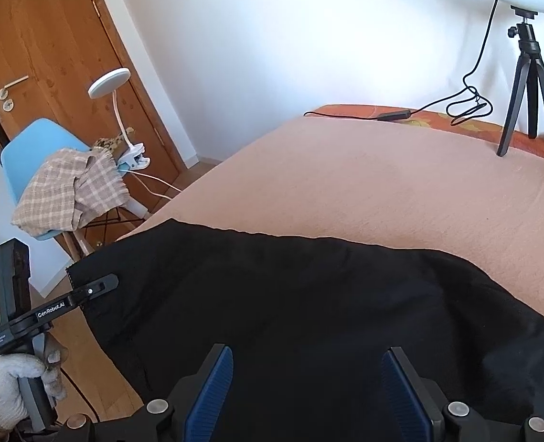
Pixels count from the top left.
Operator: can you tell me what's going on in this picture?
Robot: a black cloth is spread over a peach-colored surface, with a gripper holding its left edge and another gripper's blue-tipped fingers in front.
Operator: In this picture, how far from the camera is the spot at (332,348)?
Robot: Approximately 21 centimetres.
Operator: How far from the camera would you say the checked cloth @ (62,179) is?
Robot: Approximately 67 centimetres.
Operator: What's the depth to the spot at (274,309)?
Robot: Approximately 26 centimetres.
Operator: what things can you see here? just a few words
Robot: black cloth, grippers, tripod, door, lamp, cables
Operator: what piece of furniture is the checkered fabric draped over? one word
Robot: chair
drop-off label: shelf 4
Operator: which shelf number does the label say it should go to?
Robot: shelf 4
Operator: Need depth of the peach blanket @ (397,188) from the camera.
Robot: Approximately 35 centimetres.
